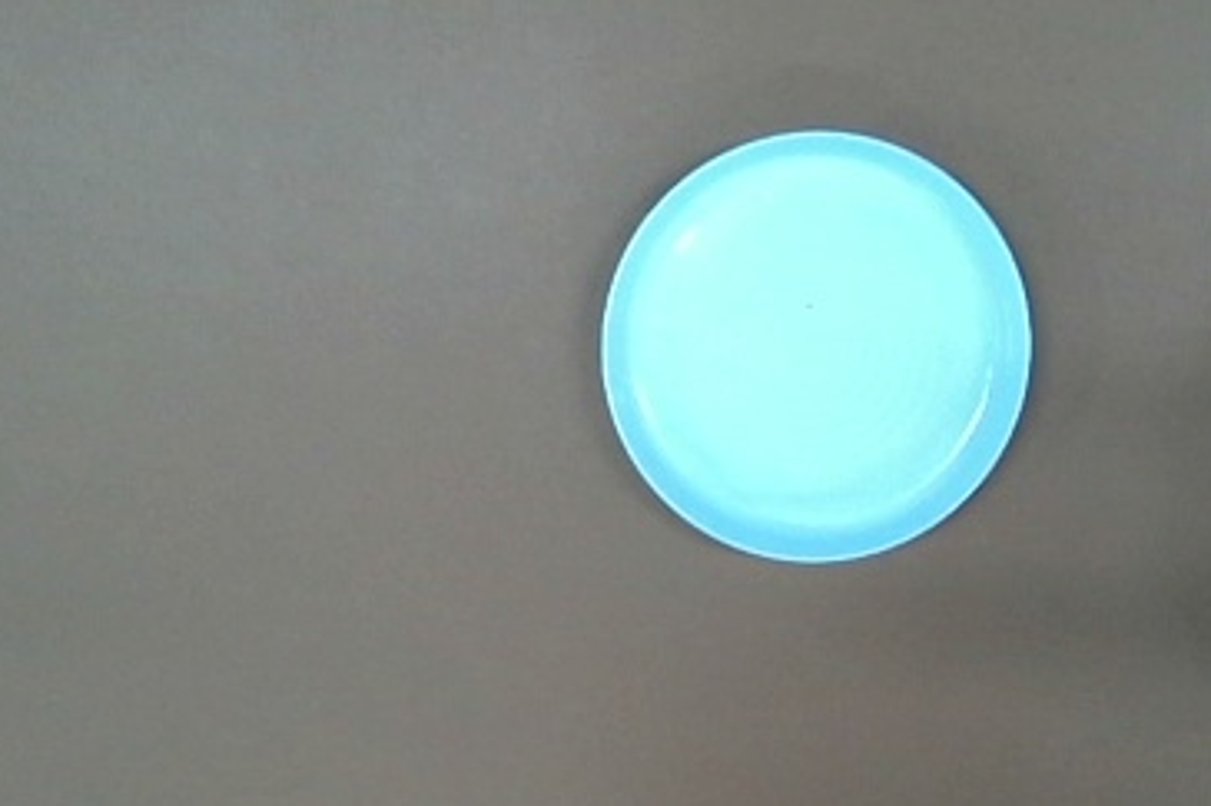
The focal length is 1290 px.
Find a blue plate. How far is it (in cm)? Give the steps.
Position in the image: (821, 310)
Endpoints: (664, 498), (967, 195)
Apparent size = √((967 - 664)² + (498 - 195)²) = 429 px
Physical size ≈ 18.6 cm
Depth = focal length · physical size / apparent size = 1290 · 18.6 / 429 = 55.9 cm
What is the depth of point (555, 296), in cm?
57.4
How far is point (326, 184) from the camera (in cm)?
56.7
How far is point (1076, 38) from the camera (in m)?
0.544
